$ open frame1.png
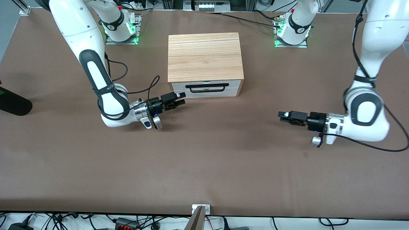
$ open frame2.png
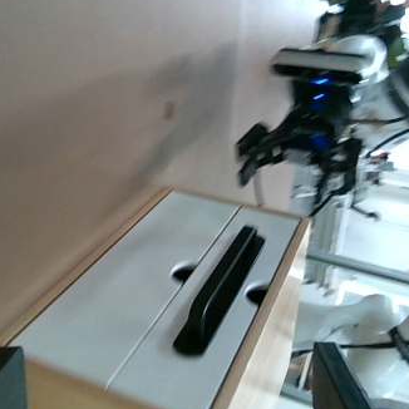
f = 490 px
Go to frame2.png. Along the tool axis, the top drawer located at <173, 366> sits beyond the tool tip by 22.3 centimetres.
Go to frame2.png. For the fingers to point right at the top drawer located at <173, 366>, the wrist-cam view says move down.
